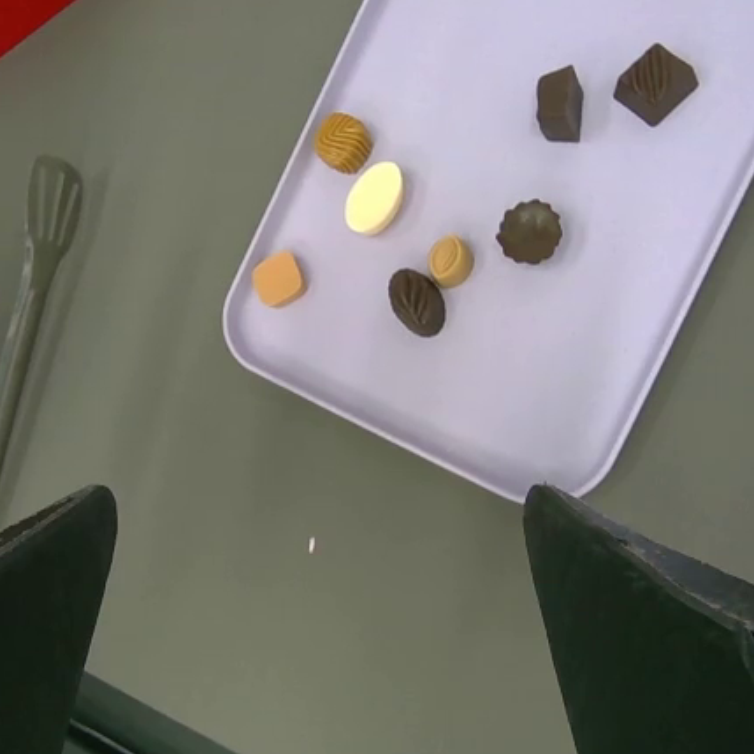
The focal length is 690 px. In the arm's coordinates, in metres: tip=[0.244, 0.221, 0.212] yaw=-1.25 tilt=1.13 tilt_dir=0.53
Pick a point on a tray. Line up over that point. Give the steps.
Tray: pixel (524, 396)
Spot straight below the gripper: (491, 530)
Error right in the image ≈ 0.020 m
Error up in the image ≈ 0.063 m
Image right, in the arm's axes = (cos(yaw), sin(yaw)) = (cos(-1.25), sin(-1.25)) = (0.315, -0.949)
Image up, in the arm's axes = (-sin(yaw), cos(yaw)) = (0.949, 0.315)
Move = error right · image right + error up · image up = 0.020 · (0.315, -0.949) + 0.063 · (0.949, 0.315) = (0.066, 0.001) m
Target = tip + move = (0.244, 0.221) + (0.066, 0.001) = (0.310, 0.222) m
Length of the move = √(0.066² + 0.001²) = 0.066 m
Lined up already (within 0.02 m)? 0.066 ≥ 0.02, so no
